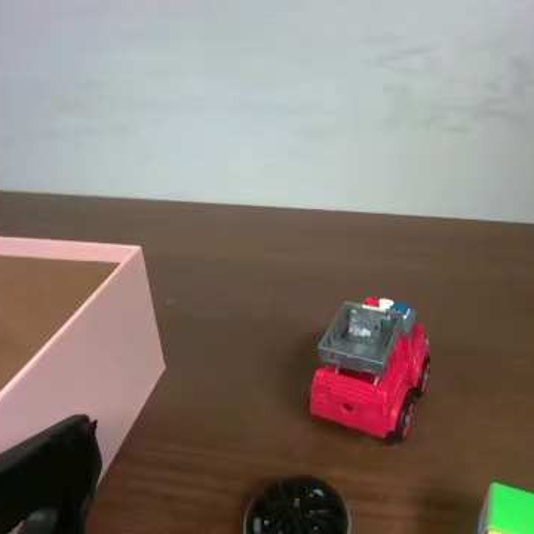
Is the multicoloured cube seen at x=518, y=512 left or right of the robot hand?
1. left
2. right
Answer: 2
Is the red toy truck seen at x=370, y=380 positioned to the left or right of the gripper in this frame?
1. right
2. left
Answer: 1
How much more must the gripper move forward for its fingers to be level with the red toy truck seen at x=370, y=380?
1. 26 mm
2. 47 mm
3. 153 mm
4. 85 mm
Answer: 3
